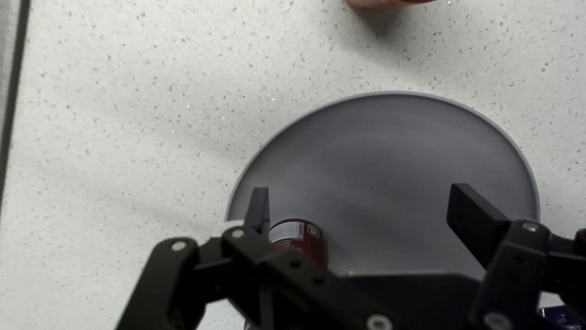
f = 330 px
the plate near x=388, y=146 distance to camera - 268 millimetres.
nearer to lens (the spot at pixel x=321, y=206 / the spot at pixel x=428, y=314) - The spot at pixel x=428, y=314.
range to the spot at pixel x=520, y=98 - 255 millimetres.
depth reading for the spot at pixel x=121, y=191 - 288 millimetres.
